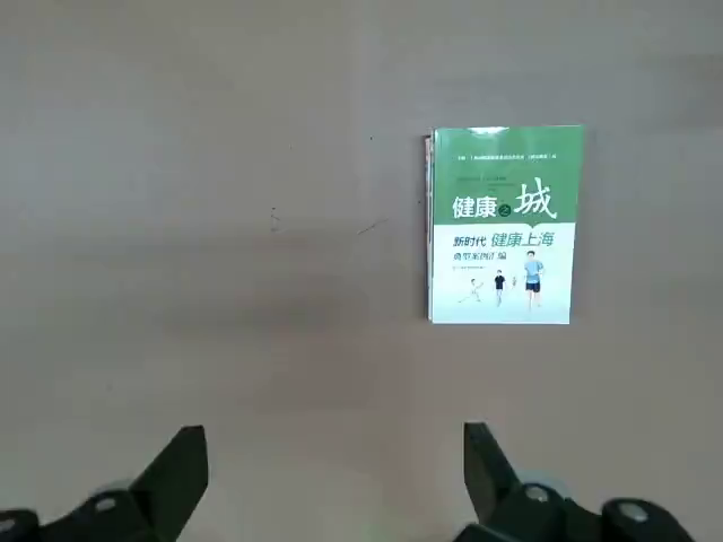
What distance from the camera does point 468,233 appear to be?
0.533 metres

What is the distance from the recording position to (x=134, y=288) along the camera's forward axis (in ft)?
1.982

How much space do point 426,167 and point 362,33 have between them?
0.181 m

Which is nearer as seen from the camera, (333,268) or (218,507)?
(333,268)

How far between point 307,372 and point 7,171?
1.586 ft

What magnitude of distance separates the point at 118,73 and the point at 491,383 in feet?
2.106

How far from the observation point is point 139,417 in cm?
64.3

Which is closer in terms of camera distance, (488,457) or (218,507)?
(488,457)

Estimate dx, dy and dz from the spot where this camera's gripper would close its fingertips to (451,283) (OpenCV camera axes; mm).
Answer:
(119, -41, 392)

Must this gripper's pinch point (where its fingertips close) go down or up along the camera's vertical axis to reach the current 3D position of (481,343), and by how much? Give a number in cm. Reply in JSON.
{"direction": "down", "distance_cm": 4.3}

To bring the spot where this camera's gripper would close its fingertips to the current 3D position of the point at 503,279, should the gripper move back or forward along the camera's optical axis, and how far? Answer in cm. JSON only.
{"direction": "forward", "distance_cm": 38.8}

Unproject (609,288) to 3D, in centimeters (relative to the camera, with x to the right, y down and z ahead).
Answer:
(33.0, 2.1, 58.2)

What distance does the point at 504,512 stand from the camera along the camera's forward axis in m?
0.097

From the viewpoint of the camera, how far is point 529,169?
0.514 m

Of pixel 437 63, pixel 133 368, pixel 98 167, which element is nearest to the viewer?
pixel 437 63

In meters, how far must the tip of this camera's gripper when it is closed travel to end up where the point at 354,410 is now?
0.496

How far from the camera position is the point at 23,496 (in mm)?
676

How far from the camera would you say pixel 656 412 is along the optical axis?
2.019 feet

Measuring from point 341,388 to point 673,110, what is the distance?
561 mm

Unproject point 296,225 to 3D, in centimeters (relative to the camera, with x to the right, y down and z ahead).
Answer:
(-8.8, -6.3, 58.0)

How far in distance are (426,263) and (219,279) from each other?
0.282 m

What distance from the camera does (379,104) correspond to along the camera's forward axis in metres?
0.547

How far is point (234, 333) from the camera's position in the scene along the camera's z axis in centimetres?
61.3

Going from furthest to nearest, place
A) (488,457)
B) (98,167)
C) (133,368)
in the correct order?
(133,368) > (98,167) > (488,457)

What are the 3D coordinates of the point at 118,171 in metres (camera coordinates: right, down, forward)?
(-0.323, -0.135, 0.573)

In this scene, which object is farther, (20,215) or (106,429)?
(106,429)

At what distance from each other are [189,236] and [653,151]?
24.04 inches
